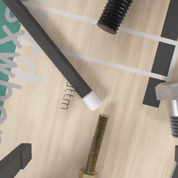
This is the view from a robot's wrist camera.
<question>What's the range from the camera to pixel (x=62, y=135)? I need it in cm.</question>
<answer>18 centimeters.</answer>
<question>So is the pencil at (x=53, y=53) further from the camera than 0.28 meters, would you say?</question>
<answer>Nope.</answer>
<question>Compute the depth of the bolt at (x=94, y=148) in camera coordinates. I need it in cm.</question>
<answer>17 centimeters.</answer>
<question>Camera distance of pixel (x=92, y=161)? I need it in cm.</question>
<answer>17 centimeters.</answer>
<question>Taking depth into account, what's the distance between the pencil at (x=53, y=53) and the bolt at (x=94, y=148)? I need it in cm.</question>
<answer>8 centimeters.</answer>
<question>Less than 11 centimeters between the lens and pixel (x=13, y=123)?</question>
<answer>Nope.</answer>
